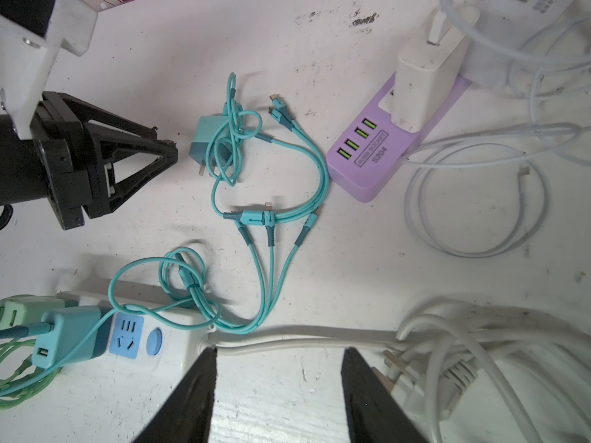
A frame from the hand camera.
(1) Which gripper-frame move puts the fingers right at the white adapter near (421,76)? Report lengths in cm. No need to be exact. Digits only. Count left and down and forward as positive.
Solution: (-9, -9, +10)
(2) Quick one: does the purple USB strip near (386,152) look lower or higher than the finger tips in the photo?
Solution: higher
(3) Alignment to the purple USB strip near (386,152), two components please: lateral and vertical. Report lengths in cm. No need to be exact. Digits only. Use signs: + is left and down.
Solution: (-9, -4)
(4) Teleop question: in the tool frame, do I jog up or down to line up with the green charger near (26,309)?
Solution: down
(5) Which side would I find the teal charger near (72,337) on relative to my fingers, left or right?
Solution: left
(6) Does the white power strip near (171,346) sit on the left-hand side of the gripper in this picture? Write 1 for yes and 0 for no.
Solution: 1
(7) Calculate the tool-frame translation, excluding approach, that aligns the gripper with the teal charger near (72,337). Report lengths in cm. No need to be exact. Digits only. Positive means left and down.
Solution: (+17, +9)
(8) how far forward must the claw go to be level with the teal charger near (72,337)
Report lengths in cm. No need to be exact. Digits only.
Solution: 8
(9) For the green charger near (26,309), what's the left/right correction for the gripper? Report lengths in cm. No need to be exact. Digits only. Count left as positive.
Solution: +22
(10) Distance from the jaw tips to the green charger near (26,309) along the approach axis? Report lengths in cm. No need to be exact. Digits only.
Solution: 10
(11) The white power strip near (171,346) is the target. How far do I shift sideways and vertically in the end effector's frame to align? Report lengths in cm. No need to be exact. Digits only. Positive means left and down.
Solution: (+9, +10)
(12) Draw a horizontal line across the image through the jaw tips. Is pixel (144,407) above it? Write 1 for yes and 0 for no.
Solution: 0
